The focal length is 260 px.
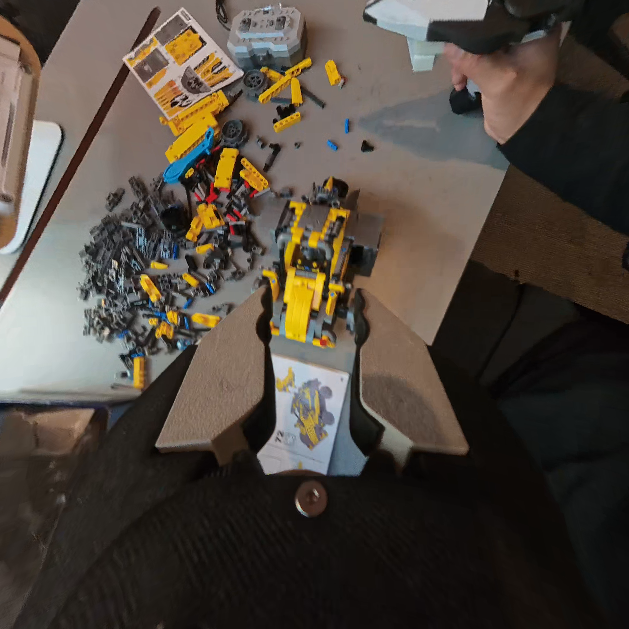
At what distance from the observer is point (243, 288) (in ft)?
1.122

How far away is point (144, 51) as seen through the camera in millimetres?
424

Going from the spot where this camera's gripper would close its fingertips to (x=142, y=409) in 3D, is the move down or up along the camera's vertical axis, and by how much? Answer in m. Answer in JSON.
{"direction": "down", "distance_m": 0.040}

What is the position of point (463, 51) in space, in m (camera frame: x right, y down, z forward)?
(0.134, -0.235, 0.236)

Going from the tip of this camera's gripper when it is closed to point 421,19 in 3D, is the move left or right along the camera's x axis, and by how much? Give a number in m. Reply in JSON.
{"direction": "right", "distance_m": 0.090}

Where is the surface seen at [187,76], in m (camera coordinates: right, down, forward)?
(-0.193, -0.362, 0.401)

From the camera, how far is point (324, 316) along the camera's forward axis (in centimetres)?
28.0

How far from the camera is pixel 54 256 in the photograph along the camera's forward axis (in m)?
0.398

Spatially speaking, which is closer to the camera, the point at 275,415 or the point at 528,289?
the point at 275,415

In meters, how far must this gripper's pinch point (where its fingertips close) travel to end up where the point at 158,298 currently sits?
0.288

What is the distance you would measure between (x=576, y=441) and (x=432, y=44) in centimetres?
40.7

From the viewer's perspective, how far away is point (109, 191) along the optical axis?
39.8 cm

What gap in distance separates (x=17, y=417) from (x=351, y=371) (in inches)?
14.67

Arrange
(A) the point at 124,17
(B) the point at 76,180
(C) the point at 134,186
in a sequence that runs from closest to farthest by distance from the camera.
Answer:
(C) the point at 134,186
(B) the point at 76,180
(A) the point at 124,17

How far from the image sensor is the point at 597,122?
246mm

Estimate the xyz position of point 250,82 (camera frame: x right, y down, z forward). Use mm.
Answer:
(-91, -329, 373)

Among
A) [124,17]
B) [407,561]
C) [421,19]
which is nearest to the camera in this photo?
[407,561]

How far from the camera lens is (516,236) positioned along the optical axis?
3.090 feet

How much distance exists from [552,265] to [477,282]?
77.9 cm

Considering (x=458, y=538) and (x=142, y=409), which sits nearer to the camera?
(x=458, y=538)

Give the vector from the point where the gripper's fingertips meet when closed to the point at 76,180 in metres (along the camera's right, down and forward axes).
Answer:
(-0.370, -0.195, 0.259)

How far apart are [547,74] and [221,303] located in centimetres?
40.4

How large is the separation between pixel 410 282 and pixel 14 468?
1.567 feet

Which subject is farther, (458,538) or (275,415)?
(275,415)

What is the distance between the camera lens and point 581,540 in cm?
22.9

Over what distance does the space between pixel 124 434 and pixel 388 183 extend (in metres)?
0.356

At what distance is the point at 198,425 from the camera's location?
0.219ft
